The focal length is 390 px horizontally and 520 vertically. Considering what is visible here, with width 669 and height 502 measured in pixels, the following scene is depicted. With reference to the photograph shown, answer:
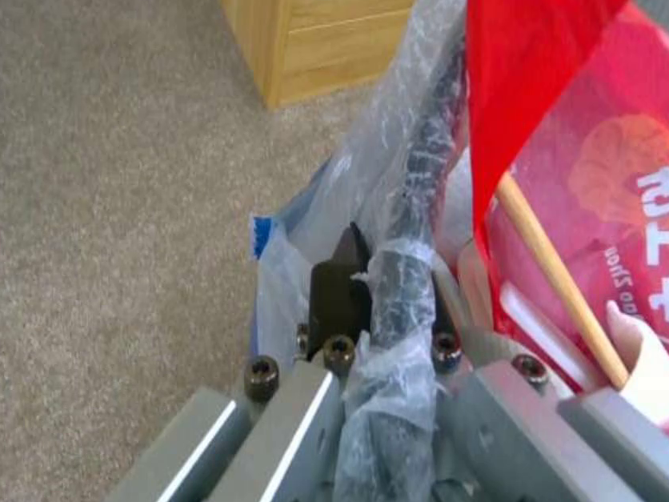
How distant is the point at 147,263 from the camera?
40.6 cm

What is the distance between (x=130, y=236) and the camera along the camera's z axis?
0.41 metres

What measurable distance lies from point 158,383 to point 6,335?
138 millimetres

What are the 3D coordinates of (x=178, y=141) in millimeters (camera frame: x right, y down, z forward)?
(-192, -101, 479)

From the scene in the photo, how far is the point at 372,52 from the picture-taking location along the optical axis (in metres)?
0.58

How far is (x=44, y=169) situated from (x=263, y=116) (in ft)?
0.84

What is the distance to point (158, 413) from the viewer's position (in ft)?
1.15

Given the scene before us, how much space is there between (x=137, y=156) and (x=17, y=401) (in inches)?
8.87

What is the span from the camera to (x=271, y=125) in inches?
20.77

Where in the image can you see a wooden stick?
(555,284)

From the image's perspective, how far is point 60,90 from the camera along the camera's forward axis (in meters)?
0.47

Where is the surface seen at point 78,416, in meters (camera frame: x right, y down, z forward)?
(-0.223, 0.108, 0.334)

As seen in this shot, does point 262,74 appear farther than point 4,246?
Yes

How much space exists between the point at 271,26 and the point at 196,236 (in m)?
0.21

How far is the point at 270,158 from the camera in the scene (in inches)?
19.87

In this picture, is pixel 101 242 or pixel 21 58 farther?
pixel 21 58

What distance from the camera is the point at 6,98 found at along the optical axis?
1.462 ft

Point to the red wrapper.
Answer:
[635,168]

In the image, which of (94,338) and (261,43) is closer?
(94,338)
